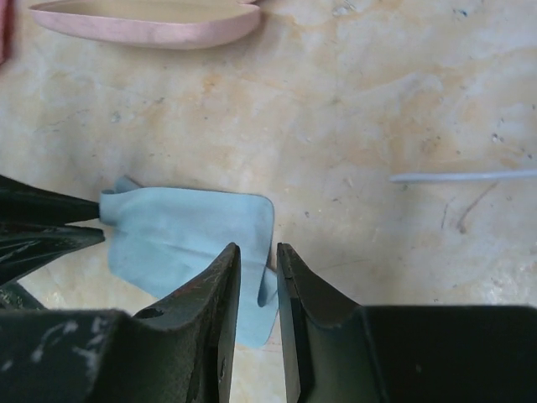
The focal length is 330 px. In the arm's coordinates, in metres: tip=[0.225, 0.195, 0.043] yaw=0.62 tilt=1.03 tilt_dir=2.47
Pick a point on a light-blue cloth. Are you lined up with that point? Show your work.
Light-blue cloth: pixel (172, 231)
Going straight down, the gripper lands at: (287, 246)
Gap right in the picture ≈ -0.080 m
Gap up in the picture ≈ 0.008 m
Picture right, in the arm's axes = (cos(yaw), sin(yaw)) = (cos(0.62), sin(0.62)) = (0.814, 0.581)
Picture up, in the arm's axes = (-sin(yaw), cos(yaw)) = (-0.581, 0.814)
Move = gap right × picture right + gap up × picture up = -0.080 × (0.814, 0.581) + 0.008 × (-0.581, 0.814) = (-0.070, -0.040) m
Target = tip + move = (0.225, 0.195) + (-0.070, -0.040) = (0.155, 0.155) m
Length of the move = √((-0.070)² + (-0.040)²) = 0.081 m
Lined up (within 0.02 m)? 0.081 ≥ 0.02, so no
